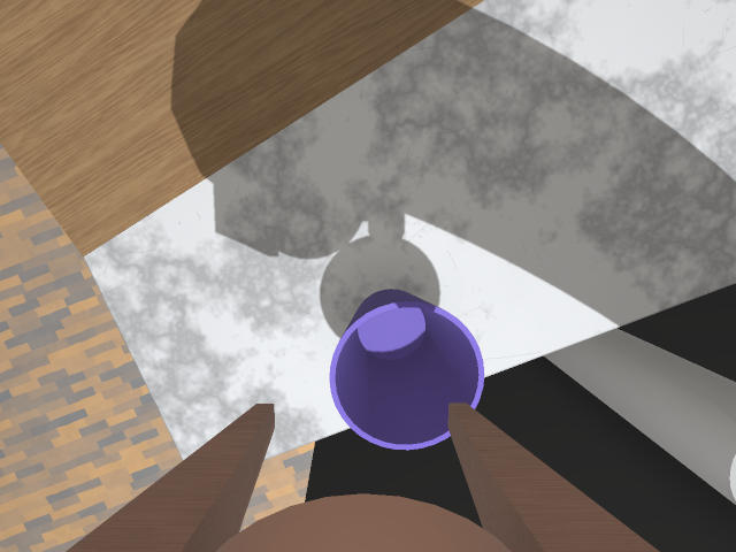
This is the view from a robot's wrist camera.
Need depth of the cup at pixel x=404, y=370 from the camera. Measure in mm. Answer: 311 millimeters
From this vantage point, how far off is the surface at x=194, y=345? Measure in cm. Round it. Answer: 33 centimeters
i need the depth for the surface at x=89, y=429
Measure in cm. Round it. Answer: 130 centimeters
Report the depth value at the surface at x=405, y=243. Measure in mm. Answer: 321 millimeters
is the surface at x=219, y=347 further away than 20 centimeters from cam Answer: yes
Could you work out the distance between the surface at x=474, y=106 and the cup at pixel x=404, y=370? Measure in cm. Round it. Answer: 19 centimeters
